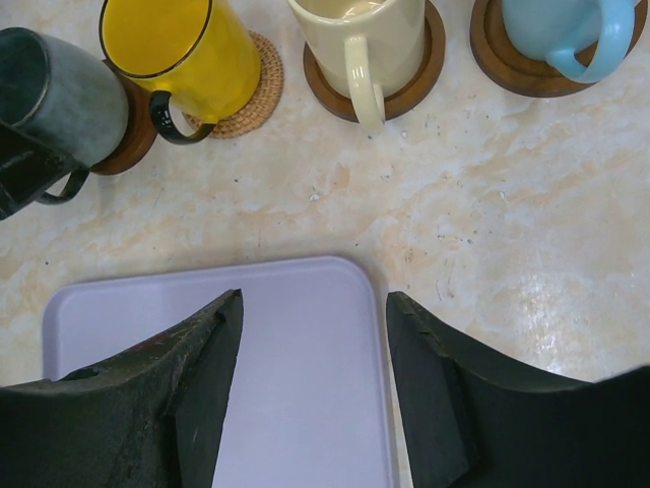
Q1. If I'm looking through this camera, how far away is point (614, 320)?
A1. About 25.4 centimeters

Q2. If I'm looking through this camera, how far away is point (390, 312)?
A2. About 14.6 centimeters

Q3. If I'm looking through this camera, how far away is point (384, 286)?
A3. About 29.5 centimeters

Q4. If I'm looking through this camera, how far away is point (386, 94)?
A4. About 29.3 centimeters

Q5. If I'm looking through this camera, how far away is point (490, 310)?
A5. About 27.4 centimeters

Q6. If I'm looking through this camera, how far away is point (563, 167)?
A6. About 27.1 centimeters

